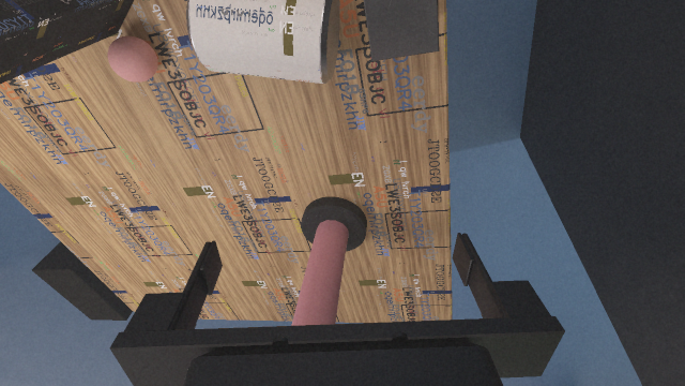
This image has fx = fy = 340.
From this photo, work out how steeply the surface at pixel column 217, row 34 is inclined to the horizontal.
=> 7°
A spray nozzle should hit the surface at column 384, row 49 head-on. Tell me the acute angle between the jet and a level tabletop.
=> 90°
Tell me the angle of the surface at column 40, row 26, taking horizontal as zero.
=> 90°
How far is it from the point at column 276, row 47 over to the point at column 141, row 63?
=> 159 mm
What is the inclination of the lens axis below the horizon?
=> 49°
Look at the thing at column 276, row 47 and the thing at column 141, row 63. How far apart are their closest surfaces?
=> 73 mm
